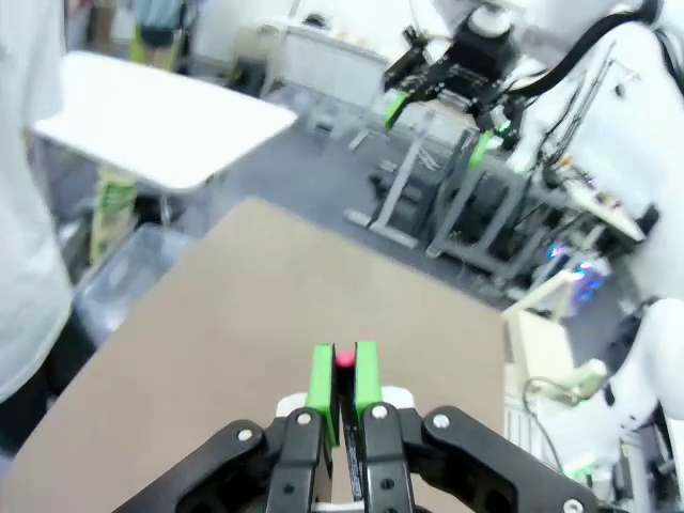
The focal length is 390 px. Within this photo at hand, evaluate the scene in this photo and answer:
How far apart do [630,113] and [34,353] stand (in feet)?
14.084

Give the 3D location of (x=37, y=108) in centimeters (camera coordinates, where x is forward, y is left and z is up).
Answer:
(43.6, 47.9, 24.4)

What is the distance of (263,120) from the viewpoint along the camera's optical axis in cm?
110.5

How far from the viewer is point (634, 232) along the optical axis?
1915 mm

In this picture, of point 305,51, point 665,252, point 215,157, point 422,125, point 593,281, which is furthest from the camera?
point 305,51

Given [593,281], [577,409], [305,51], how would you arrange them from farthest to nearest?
[305,51], [593,281], [577,409]

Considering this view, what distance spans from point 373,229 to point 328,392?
246.8 centimetres

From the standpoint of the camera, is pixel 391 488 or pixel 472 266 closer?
pixel 391 488

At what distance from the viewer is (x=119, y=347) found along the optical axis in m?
0.460

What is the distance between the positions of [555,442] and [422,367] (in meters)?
0.395

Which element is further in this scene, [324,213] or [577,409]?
[324,213]

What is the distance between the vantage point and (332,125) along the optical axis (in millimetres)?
3318

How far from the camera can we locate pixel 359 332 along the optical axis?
0.625 metres

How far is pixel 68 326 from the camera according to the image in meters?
0.596

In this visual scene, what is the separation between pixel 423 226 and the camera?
8.626 ft

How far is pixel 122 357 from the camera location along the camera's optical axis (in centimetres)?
45.3

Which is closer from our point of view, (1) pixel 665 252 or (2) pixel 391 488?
(2) pixel 391 488

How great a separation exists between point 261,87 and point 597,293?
3.640m

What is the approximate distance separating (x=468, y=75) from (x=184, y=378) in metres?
0.496

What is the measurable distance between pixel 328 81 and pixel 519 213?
90.81 inches

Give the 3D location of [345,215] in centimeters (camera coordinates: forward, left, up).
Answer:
(260.7, -1.2, 32.9)

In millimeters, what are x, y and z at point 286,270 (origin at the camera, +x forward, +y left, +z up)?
(674, 99, -12)

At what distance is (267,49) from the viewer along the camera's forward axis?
3.197 meters
